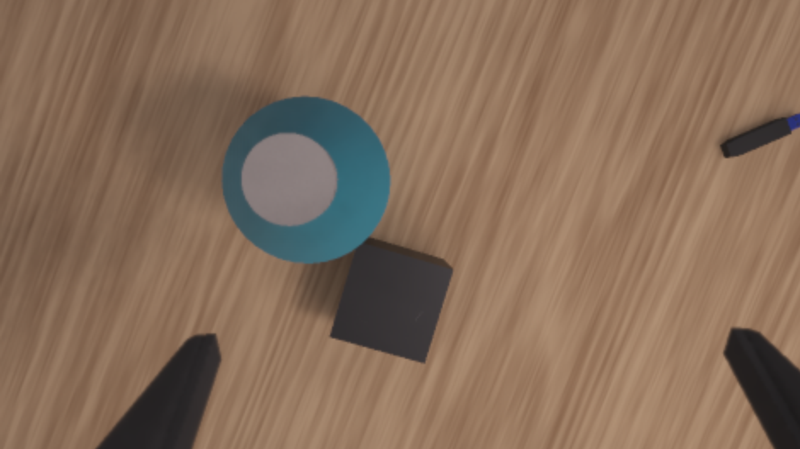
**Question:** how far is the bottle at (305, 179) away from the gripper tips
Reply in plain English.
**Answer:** About 11.8 cm.

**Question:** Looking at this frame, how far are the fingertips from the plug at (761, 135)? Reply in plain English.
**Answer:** I'd put it at 37.4 cm.

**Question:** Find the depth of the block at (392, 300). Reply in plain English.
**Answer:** Around 37.6 cm.

